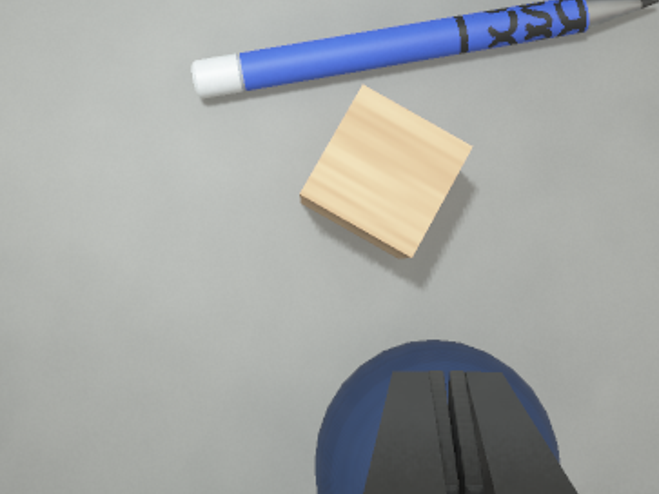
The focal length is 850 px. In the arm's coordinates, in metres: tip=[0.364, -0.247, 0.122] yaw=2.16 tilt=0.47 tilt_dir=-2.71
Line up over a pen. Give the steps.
Pen: at (405, 44)
Spot straight below the gripper: (379, 330)
Offset right in the picture ~ 0.006 m
Offset up in the picture ~ 0.076 m
Picture right, in the arm's axes = (cos(yaw), sin(yaw)) = (cos(2.16), sin(2.16)) = (-0.556, 0.831)
Picture up, in the arm's axes = (-sin(yaw), cos(yaw)) = (-0.831, -0.556)
Move = offset right * picture right + offset up * picture up = 0.006 * (-0.556, 0.831) + 0.076 * (-0.831, -0.556) = (-0.066, -0.037) m
New position = tip + move = (0.364, -0.247) + (-0.066, -0.037) = (0.298, -0.284) m
Length of the move = sqrt((-0.066)**2 + (-0.037)**2) = 0.076 m
Lined up already (within 0.02 m)? 0.076 >= 0.02, so no
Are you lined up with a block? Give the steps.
Block: at (385, 173)
Spot straight below the gripper: (379, 330)
Offset right in the picture ~ -0.001 m
Offset up in the picture ~ 0.039 m
Picture right, in the arm's axes = (cos(yaw), sin(yaw)) = (cos(2.16), sin(2.16)) = (-0.556, 0.831)
Picture up, in the arm's axes = (-sin(yaw), cos(yaw)) = (-0.831, -0.556)
Move = offset right * picture right + offset up * picture up = -0.001 * (-0.556, 0.831) + 0.039 * (-0.831, -0.556) = (-0.032, -0.023) m
New position = tip + move = (0.364, -0.247) + (-0.032, -0.023) = (0.332, -0.270) m
Length of the move = sqrt((-0.032)**2 + (-0.023)**2) = 0.039 m
Lined up (within 0.02 m)? 0.039 >= 0.02, so no
